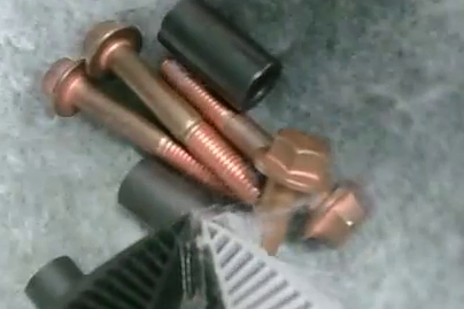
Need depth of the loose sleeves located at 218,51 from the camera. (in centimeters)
13.9 centimeters, roughly.
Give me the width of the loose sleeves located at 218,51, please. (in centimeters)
It measures about 1.7 centimeters.
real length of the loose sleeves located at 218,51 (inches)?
I make the loose sleeves located at 218,51 about 1.4 inches.
